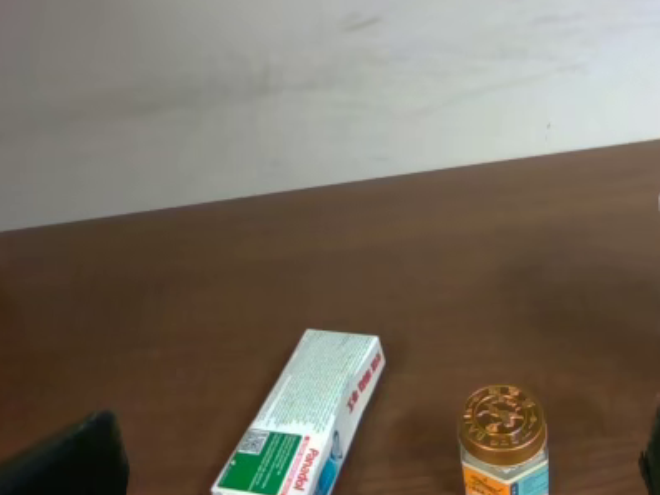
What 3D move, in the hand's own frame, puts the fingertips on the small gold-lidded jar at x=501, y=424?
It's 4.9 centimetres to the right, 10.4 centimetres down and 10.9 centimetres forward.

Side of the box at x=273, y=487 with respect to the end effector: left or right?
Left!

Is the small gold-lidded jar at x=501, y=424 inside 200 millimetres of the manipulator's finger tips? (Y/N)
Y

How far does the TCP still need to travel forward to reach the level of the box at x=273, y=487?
About 10.5 centimetres, forward only.

